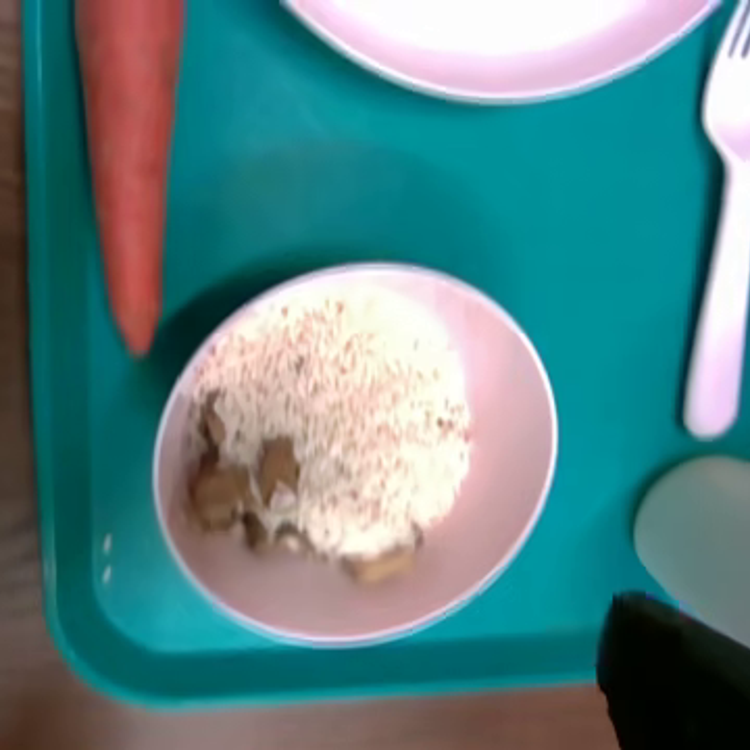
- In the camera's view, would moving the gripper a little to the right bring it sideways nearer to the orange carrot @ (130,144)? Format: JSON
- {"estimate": "no"}
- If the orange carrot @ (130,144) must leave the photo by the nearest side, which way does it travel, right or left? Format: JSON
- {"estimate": "left"}
